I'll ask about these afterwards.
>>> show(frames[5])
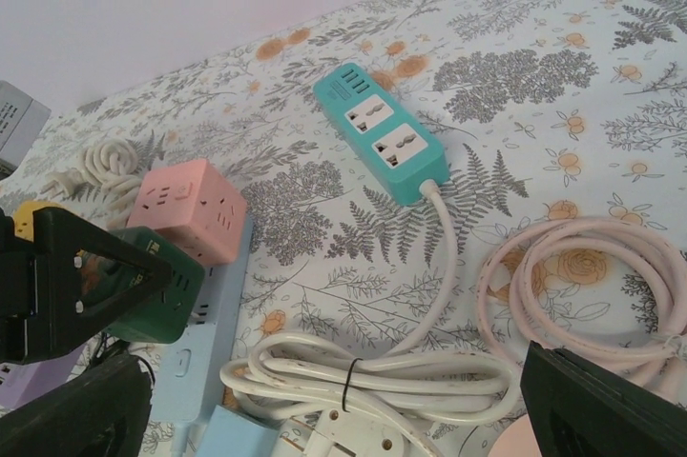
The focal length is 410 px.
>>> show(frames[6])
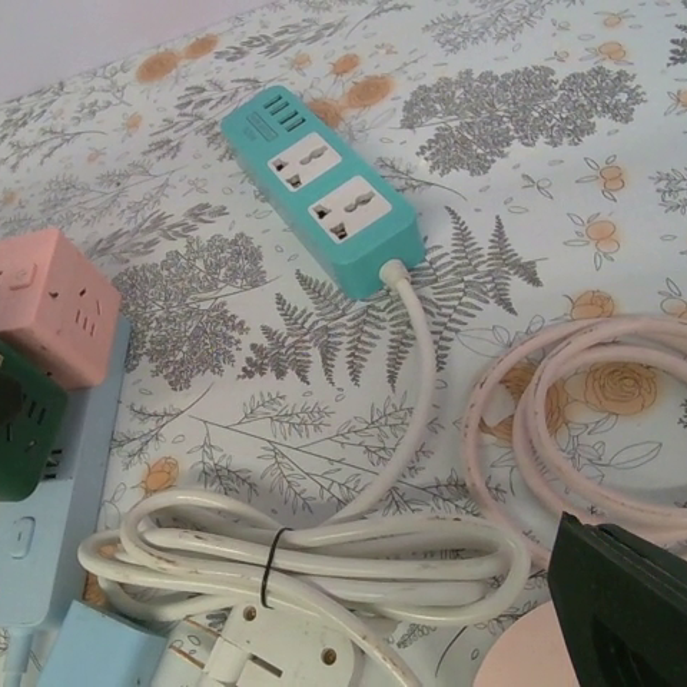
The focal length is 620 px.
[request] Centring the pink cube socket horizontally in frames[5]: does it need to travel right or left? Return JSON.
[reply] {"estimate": "right"}
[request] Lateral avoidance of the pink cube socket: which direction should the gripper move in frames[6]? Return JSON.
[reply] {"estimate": "right"}
